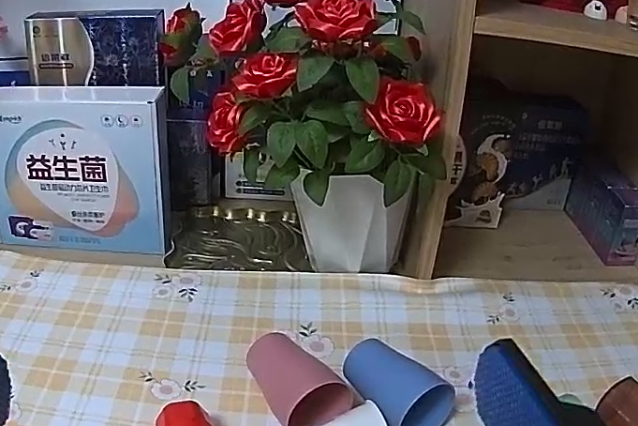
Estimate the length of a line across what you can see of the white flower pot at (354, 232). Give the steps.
Physical size ≈ 13.3 cm
Opposite edges: (301, 224), (404, 224)
Size in pixels = 404 - 301 = 103 px
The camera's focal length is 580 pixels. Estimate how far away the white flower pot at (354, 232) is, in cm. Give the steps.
Depth = focal length × physical size / size in pixels = 580 × 13.3 / 103 = 74.9 cm
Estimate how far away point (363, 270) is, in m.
0.74
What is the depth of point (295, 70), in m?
0.56
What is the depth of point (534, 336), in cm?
62.7
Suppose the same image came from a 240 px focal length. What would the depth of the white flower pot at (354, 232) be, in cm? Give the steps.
Depth = focal length × physical size / size in pixels = 240 × 13.3 / 103 = 31.0 cm
